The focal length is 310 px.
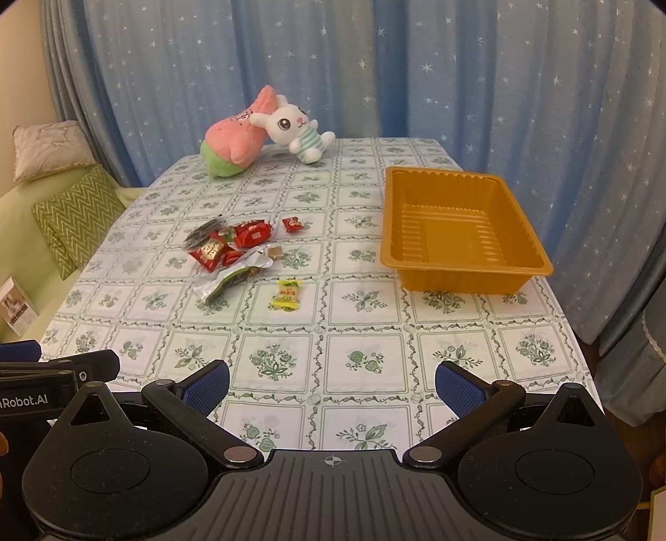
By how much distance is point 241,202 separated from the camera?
601 millimetres

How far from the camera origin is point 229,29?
2.597 feet

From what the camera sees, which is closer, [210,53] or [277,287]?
[277,287]

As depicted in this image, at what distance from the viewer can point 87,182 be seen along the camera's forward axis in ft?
3.44

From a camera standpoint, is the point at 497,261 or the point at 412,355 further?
the point at 497,261

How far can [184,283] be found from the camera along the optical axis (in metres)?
0.43

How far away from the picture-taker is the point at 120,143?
3.923ft

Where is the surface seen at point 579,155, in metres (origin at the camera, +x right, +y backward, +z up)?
(0.768, -0.723, 0.373)

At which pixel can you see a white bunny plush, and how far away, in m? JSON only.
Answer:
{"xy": [297, 128], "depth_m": 0.668}

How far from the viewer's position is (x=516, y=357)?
302 mm

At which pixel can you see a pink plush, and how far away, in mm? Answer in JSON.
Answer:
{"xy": [234, 141], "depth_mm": 629}

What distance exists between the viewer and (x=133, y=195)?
1.20 meters

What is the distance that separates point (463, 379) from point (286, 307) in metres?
0.30

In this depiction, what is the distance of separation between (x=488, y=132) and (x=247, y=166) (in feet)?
2.33

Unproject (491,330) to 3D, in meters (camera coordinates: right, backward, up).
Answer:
(0.186, -0.334, -0.068)

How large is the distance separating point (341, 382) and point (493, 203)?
0.41 metres

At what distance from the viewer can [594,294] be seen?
97.9 centimetres

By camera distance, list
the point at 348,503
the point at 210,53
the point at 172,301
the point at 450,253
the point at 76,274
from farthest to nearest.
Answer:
the point at 76,274 → the point at 210,53 → the point at 450,253 → the point at 172,301 → the point at 348,503

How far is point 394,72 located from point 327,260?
69.5cm
